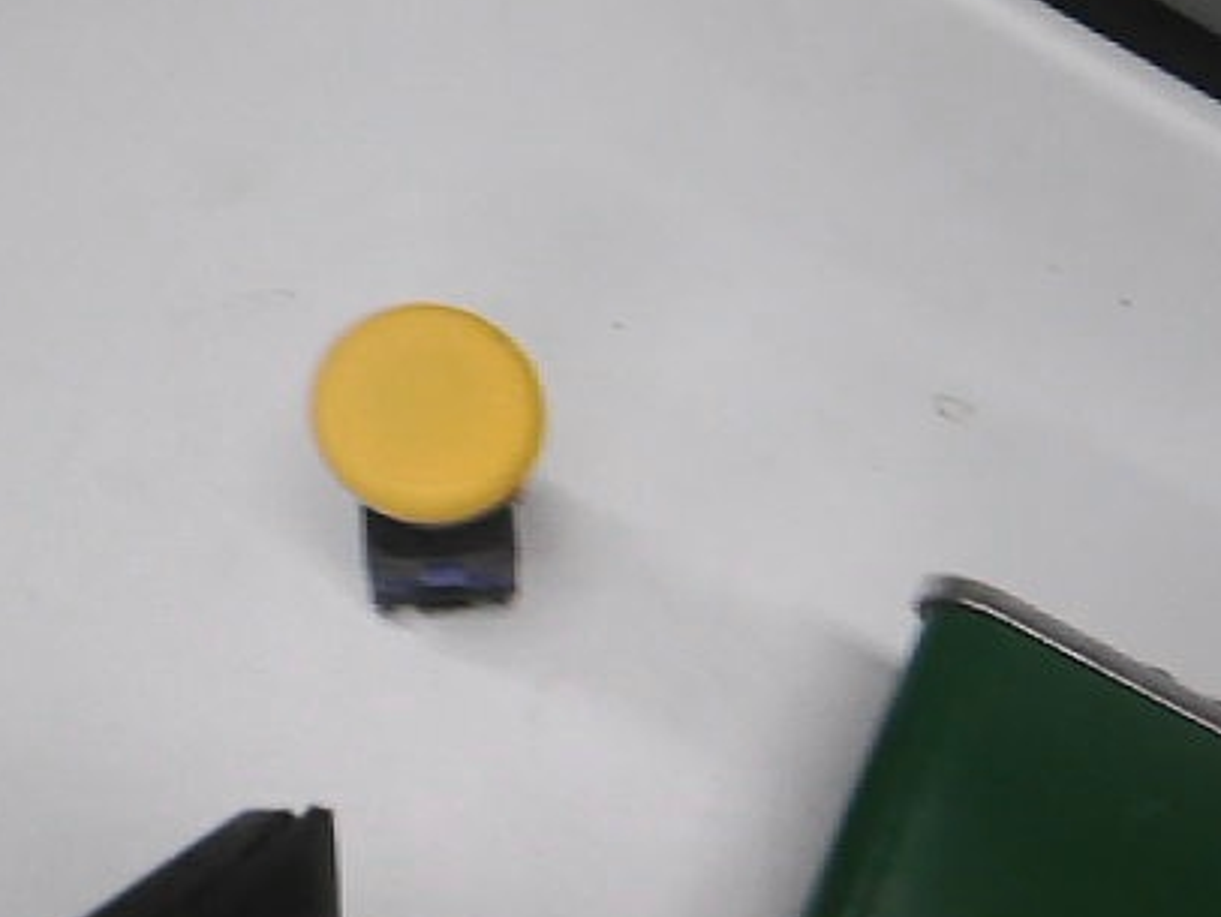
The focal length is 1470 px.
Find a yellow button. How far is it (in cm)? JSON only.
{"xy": [428, 407], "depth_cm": 24.5}
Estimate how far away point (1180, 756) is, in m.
0.260
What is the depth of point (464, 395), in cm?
24.6
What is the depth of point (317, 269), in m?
0.325
